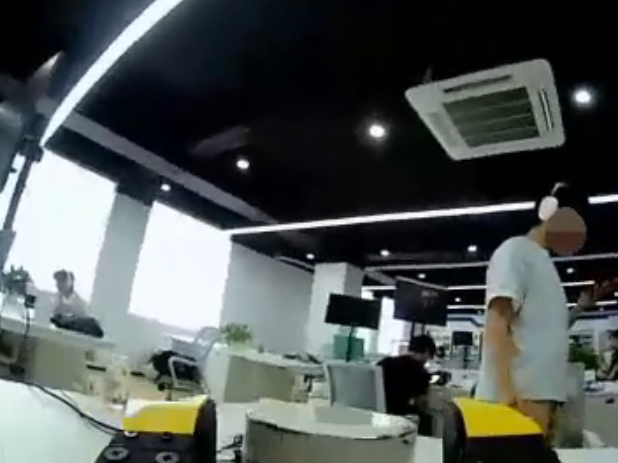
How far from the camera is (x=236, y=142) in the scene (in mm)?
3776

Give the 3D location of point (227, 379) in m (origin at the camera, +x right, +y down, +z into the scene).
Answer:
(-0.842, 1.507, 3.501)

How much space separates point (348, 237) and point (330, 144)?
2.13 metres

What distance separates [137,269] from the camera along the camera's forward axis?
14.682ft

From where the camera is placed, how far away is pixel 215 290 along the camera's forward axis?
17.524ft

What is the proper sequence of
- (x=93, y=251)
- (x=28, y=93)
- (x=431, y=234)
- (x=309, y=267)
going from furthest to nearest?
1. (x=309, y=267)
2. (x=431, y=234)
3. (x=93, y=251)
4. (x=28, y=93)

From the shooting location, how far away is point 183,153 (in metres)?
4.09

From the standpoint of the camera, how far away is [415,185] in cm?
395.8

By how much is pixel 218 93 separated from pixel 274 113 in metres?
0.54

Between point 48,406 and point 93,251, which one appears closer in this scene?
point 48,406

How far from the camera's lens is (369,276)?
5588mm

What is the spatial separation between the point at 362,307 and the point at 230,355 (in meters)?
1.51

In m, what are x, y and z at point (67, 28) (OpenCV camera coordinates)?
(-1.994, -1.662, 2.217)

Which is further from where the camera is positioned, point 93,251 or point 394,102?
point 93,251

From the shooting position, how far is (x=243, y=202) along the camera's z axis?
16.710 feet

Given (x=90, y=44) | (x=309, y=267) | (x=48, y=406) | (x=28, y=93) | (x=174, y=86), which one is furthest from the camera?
(x=309, y=267)

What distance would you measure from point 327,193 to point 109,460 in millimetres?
4483

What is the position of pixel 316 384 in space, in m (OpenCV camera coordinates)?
(0.087, 1.888, 4.283)

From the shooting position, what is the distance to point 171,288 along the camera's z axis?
4.79 m

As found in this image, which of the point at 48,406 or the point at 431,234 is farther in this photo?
the point at 431,234

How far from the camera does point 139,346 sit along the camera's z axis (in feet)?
14.00

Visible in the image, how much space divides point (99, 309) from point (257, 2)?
3809 mm

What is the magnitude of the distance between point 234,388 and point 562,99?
156.31 inches
